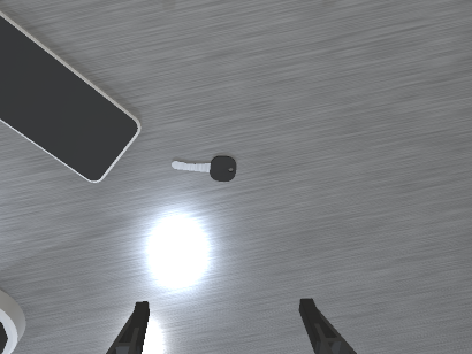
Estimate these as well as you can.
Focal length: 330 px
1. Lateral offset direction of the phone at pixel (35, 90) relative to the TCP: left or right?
left
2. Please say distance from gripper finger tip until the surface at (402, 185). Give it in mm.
219 millimeters
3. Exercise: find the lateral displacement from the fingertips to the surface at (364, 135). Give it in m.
right 0.13 meters
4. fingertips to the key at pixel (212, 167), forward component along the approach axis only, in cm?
13 centimeters
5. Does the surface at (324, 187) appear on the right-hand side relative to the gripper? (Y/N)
Y
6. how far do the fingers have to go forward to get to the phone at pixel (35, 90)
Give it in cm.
13 centimeters
